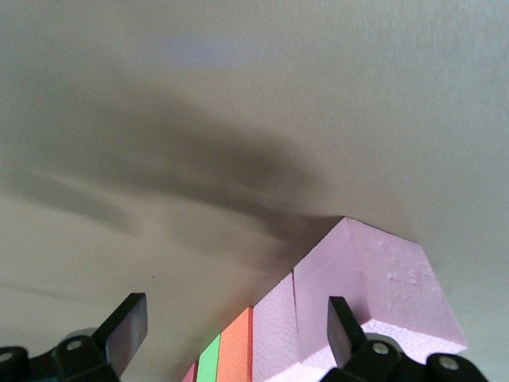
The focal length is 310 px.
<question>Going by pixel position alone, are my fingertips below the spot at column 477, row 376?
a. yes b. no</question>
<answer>b</answer>
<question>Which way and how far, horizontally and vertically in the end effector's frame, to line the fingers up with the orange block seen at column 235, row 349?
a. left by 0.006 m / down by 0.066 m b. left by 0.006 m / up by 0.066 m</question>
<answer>a</answer>
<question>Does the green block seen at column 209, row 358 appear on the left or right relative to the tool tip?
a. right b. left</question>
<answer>b</answer>
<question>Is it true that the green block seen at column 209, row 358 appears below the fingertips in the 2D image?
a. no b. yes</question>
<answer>b</answer>
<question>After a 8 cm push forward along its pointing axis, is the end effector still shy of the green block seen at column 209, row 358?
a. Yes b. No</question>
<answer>a</answer>
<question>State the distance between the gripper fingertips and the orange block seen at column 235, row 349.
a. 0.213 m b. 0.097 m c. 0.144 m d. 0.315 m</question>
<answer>b</answer>
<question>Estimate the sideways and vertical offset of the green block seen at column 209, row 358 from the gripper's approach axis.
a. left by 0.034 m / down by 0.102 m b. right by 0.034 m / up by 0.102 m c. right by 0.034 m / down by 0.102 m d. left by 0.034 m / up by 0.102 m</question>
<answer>a</answer>
